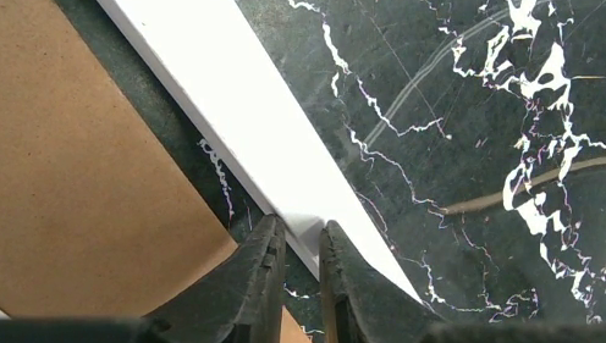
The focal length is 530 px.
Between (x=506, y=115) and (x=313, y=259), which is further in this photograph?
(x=506, y=115)

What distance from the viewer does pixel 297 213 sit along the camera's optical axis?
0.485 feet

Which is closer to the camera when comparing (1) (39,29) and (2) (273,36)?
(1) (39,29)

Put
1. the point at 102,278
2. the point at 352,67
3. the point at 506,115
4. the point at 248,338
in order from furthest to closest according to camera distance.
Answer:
the point at 506,115 → the point at 352,67 → the point at 102,278 → the point at 248,338

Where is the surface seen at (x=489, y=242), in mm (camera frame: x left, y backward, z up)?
(-84, -237, -32)

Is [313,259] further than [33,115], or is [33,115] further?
[313,259]

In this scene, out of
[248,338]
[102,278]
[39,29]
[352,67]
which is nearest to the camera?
[248,338]

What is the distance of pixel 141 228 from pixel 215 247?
2.5 centimetres

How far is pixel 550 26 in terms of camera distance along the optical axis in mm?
210

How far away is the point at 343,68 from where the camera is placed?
0.166 metres

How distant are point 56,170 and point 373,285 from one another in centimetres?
8.5

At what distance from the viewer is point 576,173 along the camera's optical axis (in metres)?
0.256

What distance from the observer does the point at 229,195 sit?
6.33 inches

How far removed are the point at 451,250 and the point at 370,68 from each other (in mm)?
96

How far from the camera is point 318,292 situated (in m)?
0.193

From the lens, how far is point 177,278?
159 mm

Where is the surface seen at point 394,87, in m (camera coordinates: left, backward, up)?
(-0.031, -0.180, 0.029)

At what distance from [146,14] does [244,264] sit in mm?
55

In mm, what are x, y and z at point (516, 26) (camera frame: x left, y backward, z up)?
(-82, -200, 56)

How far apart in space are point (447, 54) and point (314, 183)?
76 millimetres

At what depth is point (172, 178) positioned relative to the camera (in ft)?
0.485

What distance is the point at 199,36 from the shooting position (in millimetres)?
115

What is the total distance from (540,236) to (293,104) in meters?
0.176
